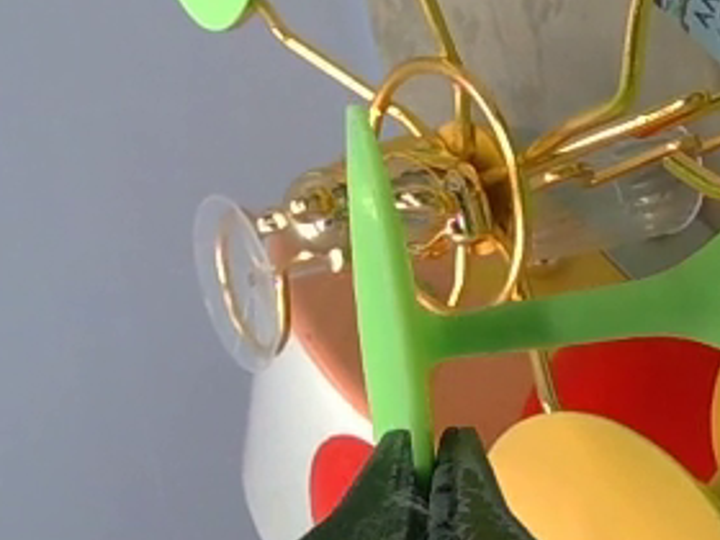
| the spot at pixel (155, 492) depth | 711 mm |
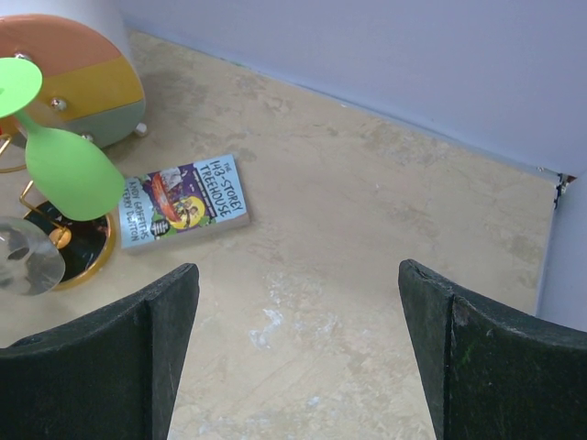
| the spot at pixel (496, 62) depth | 539 mm |
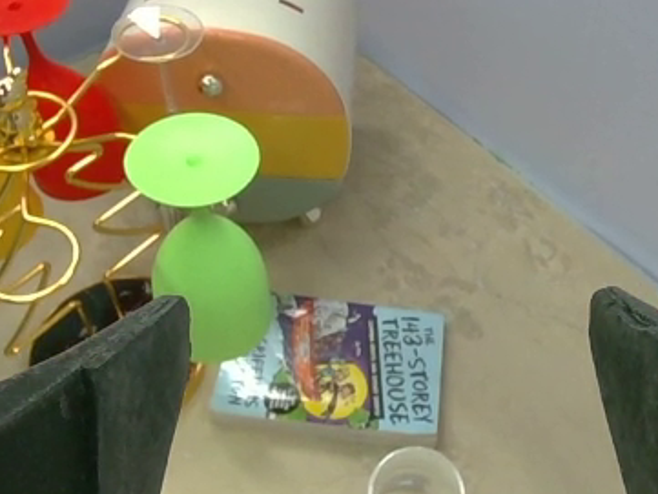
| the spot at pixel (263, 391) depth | 641 mm |
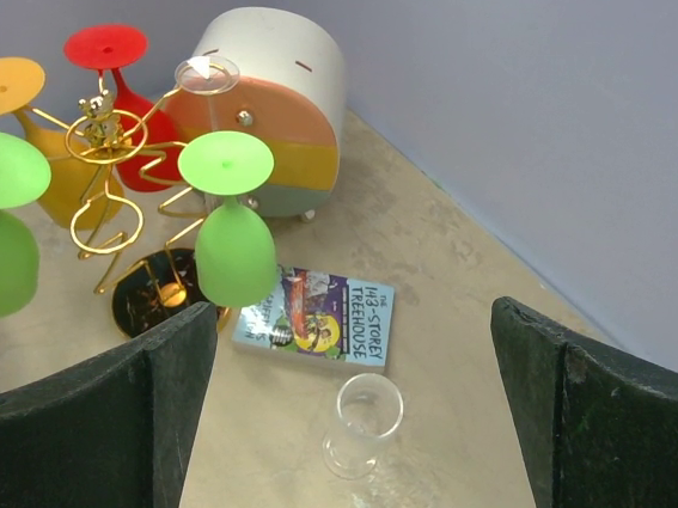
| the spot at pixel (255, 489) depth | 526 mm |
